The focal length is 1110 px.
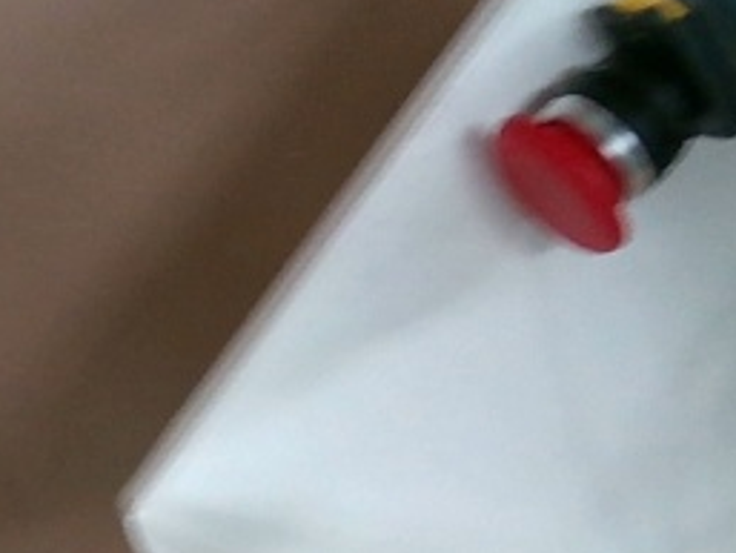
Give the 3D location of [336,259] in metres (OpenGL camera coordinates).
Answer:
(-0.008, 0.004, -0.256)

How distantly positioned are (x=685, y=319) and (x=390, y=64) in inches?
6.19

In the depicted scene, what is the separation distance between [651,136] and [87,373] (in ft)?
0.760

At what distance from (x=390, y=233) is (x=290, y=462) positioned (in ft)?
0.199

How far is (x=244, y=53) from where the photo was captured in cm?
39.2

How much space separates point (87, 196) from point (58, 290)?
35mm

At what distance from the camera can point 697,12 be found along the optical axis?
9.92 inches

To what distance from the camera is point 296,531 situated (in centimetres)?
27.7

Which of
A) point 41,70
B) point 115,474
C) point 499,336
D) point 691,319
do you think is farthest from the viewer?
point 115,474

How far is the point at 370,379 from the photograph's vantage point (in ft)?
0.892

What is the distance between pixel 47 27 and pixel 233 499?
182mm

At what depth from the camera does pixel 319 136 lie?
41.2 centimetres

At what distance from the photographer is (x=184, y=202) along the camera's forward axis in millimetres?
398

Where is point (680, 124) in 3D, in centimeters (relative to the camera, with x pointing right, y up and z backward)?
(6.6, 3.2, -25.7)

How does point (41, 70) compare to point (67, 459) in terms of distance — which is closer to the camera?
point (41, 70)

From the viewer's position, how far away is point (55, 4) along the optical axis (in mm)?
362

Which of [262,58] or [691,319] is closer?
[691,319]

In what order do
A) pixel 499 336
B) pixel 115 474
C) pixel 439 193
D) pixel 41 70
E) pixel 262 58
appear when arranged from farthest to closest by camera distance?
1. pixel 115 474
2. pixel 262 58
3. pixel 41 70
4. pixel 499 336
5. pixel 439 193

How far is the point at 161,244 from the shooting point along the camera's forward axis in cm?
40.0

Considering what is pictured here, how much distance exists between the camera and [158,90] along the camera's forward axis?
1.259 ft

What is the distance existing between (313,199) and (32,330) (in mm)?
114

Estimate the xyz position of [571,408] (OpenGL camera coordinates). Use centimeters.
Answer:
(5.3, -3.5, -30.0)

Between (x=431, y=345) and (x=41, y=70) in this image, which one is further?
(x=41, y=70)
